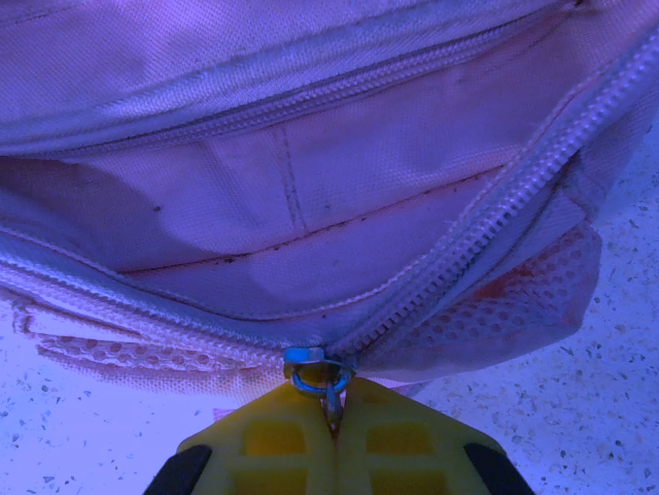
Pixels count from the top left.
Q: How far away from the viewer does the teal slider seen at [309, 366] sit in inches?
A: 3.1 inches
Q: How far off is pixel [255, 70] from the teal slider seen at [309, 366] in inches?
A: 2.4 inches
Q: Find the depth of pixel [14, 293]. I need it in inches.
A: 3.2 inches
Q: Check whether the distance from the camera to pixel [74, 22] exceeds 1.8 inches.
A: yes
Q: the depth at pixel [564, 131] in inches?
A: 3.4 inches
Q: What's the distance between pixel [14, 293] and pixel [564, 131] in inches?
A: 4.7 inches
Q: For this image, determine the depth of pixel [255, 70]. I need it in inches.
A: 3.3 inches
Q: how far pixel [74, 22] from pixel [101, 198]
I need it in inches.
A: 1.5 inches
